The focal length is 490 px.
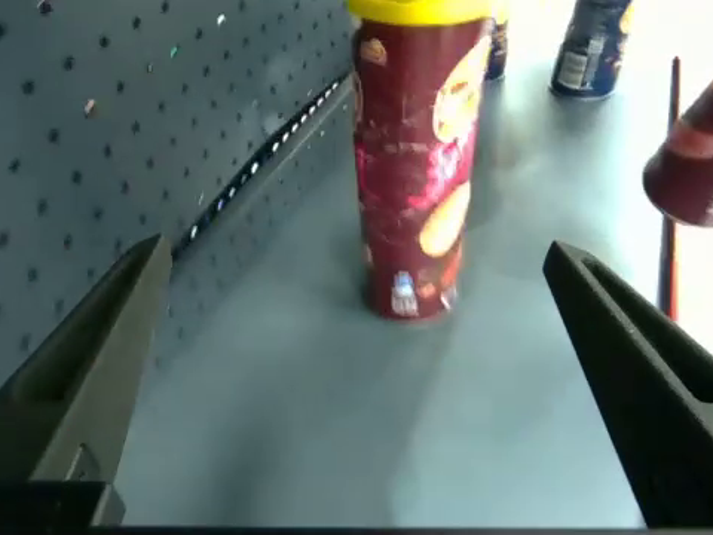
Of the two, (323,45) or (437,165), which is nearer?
(437,165)

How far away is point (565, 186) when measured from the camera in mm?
464

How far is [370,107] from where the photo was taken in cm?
23.4

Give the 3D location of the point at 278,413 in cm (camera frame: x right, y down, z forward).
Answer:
(-5.0, 9.4, 30.7)

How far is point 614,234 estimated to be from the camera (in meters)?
0.412

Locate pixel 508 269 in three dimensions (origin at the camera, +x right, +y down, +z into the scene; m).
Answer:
(0.118, 0.002, 0.391)

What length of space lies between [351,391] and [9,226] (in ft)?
0.699

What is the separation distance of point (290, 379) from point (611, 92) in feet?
1.608

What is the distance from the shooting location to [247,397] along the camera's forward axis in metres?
0.316

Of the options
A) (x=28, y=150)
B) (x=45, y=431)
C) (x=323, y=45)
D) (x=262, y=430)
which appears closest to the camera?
(x=45, y=431)

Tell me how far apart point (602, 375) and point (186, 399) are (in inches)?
10.89

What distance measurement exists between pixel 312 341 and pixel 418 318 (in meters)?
0.076

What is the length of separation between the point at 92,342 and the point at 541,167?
474mm

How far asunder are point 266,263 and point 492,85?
37.5cm

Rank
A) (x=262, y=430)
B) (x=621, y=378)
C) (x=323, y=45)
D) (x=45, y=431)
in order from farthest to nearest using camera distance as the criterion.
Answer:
(x=323, y=45) > (x=262, y=430) > (x=621, y=378) > (x=45, y=431)

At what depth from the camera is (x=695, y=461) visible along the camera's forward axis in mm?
79

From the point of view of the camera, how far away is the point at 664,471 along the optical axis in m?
0.087

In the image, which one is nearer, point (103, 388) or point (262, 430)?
point (103, 388)

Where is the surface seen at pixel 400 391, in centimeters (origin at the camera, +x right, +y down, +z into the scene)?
(2.7, 8.0, 31.5)

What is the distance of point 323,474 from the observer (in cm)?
27.8

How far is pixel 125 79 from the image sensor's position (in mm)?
266

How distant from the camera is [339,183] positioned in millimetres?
481

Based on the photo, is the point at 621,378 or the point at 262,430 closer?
the point at 621,378
